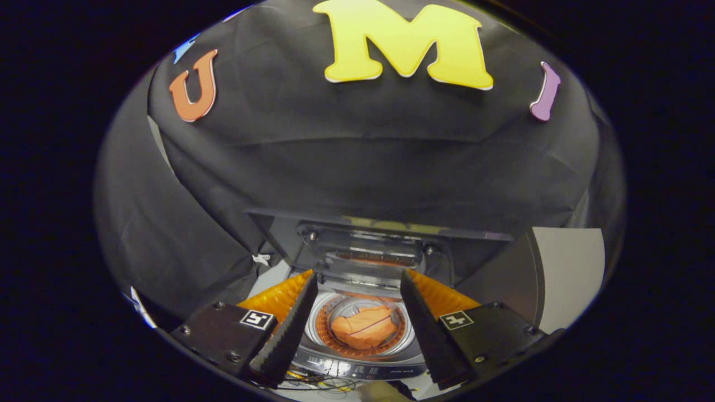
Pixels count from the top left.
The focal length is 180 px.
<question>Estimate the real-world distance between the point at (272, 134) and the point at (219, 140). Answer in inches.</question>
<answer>8.8in</answer>
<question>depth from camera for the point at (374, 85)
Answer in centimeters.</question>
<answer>30.2cm</answer>
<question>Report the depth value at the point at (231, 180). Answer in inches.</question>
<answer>21.9in</answer>
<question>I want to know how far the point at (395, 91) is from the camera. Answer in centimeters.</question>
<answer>30.9cm</answer>
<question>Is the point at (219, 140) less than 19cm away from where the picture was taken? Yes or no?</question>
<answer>no</answer>
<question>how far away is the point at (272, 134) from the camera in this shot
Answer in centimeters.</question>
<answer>41.3cm</answer>
